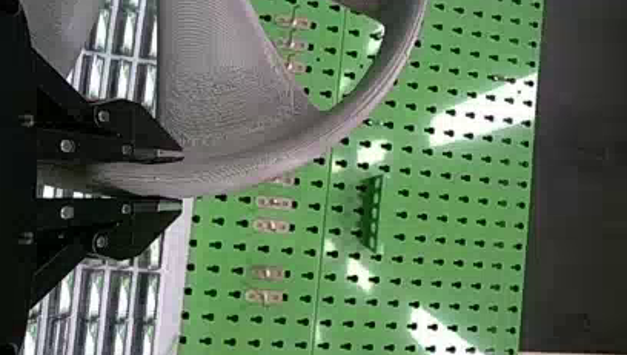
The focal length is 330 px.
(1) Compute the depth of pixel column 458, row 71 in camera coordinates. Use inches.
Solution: 30.9 in
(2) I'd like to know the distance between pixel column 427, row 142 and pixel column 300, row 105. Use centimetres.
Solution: 65.4 cm
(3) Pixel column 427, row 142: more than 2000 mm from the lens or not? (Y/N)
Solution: N
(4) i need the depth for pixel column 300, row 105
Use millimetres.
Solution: 171 mm
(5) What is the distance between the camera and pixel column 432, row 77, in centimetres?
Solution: 77.3 cm
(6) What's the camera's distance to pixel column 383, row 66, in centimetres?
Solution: 16.8 cm
